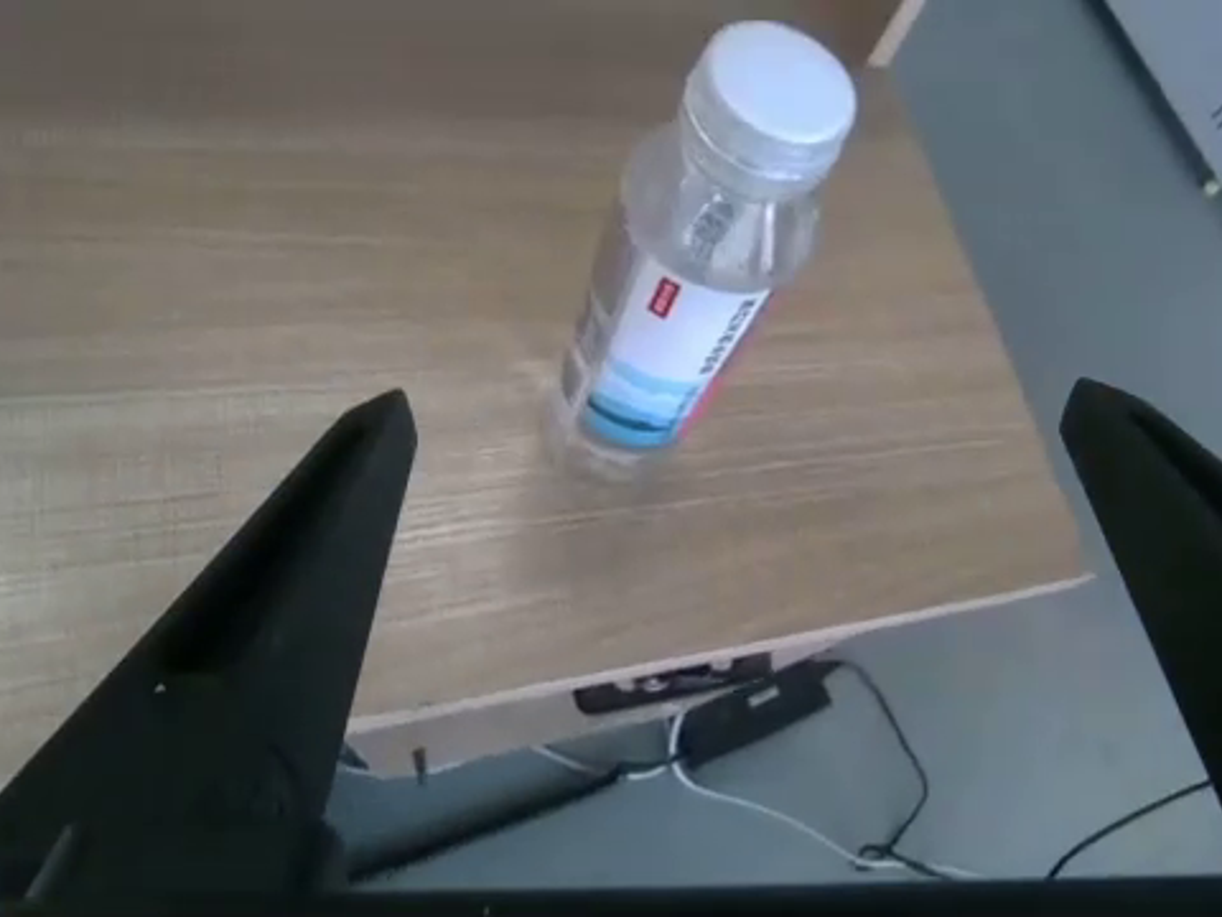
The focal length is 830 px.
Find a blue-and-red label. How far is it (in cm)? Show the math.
Location: (678, 352)
Endpoints: (590, 308), (709, 381)
Size in the image = √((709 - 590)² + (381 - 308)²) = 140 px
True size ≈ 4.5 cm
Distance = focal length × true size / size in the image = 830 × 4.5 / 140 = 26.7 cm
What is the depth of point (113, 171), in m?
0.350
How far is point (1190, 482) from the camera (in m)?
0.095
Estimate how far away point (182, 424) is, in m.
0.317
